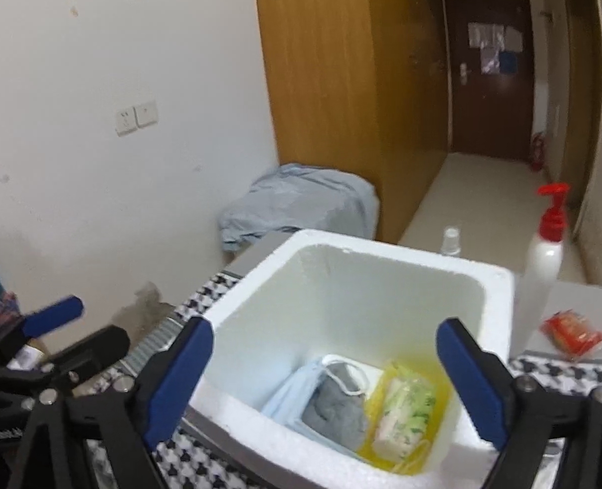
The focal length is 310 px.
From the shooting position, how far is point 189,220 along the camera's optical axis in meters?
1.223

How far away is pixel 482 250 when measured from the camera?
1.633 m

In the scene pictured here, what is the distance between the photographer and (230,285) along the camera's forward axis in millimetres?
487

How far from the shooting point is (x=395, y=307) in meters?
0.233

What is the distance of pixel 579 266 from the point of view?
1.272 metres

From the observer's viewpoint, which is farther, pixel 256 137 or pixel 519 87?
pixel 519 87

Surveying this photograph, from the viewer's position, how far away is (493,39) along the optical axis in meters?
2.291

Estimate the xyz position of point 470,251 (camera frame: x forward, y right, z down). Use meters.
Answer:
(1.657, 1.028, 0.049)

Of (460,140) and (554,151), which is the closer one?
(554,151)

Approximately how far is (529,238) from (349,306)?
6.672 feet

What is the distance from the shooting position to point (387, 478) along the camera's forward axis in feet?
0.292

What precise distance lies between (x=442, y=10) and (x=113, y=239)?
142.11 inches

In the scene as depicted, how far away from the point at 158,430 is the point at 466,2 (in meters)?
3.953

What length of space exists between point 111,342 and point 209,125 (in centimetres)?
124.3

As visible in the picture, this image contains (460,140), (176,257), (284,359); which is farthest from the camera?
(460,140)

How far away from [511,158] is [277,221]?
3222 mm

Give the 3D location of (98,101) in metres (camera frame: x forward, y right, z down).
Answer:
(0.770, -0.690, -0.468)

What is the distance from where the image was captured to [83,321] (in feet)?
2.855

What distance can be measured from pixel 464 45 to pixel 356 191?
2.832 metres

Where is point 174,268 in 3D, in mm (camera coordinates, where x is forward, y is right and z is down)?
(1203, -535, 103)

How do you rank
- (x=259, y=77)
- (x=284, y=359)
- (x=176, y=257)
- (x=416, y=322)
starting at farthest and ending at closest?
(x=259, y=77), (x=176, y=257), (x=284, y=359), (x=416, y=322)

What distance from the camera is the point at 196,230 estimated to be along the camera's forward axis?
4.156 feet

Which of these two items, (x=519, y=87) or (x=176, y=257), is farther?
(x=519, y=87)
